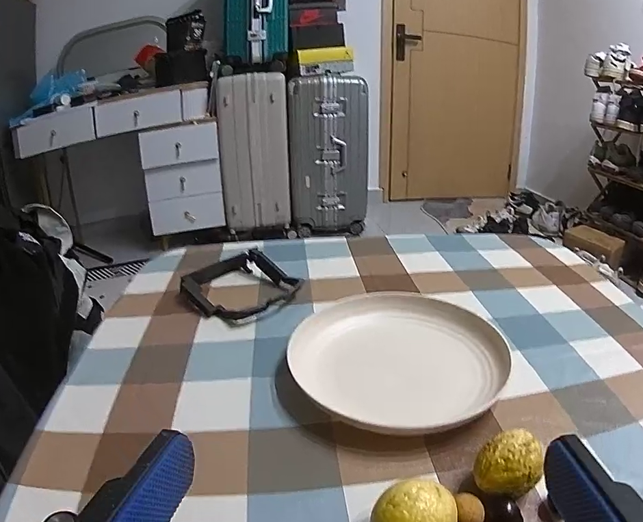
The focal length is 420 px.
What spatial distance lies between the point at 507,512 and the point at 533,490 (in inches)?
1.83

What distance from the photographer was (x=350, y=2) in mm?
1971

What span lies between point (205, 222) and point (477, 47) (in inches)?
71.94

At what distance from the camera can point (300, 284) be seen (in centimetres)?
48.4

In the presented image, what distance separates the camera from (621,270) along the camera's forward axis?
1226 millimetres

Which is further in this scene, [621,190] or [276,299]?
[621,190]

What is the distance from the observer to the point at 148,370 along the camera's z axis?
1.238ft

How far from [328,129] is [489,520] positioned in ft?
5.582

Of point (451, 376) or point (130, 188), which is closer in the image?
point (451, 376)

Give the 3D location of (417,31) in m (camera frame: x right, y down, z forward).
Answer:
(0.498, -1.315, 2.083)

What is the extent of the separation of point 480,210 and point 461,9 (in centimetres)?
123.2

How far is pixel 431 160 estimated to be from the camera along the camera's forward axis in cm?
242.0

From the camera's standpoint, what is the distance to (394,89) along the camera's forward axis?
2211 millimetres

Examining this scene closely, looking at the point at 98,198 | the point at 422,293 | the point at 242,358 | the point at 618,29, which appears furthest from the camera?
the point at 98,198

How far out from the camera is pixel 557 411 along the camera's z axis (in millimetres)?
295

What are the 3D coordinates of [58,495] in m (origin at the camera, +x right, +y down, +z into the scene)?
(-0.205, 0.164, 0.233)

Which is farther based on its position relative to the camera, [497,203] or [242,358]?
[497,203]

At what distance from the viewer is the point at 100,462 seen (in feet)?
0.879

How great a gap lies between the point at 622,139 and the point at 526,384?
6.196 feet

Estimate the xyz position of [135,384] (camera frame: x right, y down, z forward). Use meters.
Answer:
(-0.178, 0.110, 0.359)

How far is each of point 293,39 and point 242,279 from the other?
5.060ft

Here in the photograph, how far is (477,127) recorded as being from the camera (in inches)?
93.51

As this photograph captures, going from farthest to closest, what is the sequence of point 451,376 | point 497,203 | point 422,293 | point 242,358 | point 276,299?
1. point 497,203
2. point 422,293
3. point 276,299
4. point 242,358
5. point 451,376
